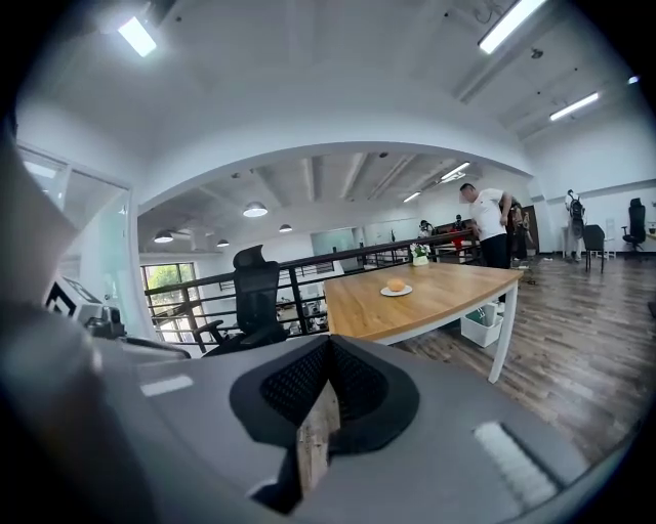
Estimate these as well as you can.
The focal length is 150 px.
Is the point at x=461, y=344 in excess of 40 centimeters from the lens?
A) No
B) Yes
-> B) Yes
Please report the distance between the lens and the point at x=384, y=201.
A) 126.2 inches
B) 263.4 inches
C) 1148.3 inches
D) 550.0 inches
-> B) 263.4 inches
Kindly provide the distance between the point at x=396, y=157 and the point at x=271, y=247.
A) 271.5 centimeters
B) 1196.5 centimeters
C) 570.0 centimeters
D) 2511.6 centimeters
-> C) 570.0 centimeters
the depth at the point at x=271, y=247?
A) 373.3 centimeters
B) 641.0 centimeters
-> B) 641.0 centimeters
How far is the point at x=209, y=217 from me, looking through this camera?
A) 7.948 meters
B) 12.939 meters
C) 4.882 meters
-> C) 4.882 meters
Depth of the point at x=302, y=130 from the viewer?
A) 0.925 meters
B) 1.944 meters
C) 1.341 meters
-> C) 1.341 meters
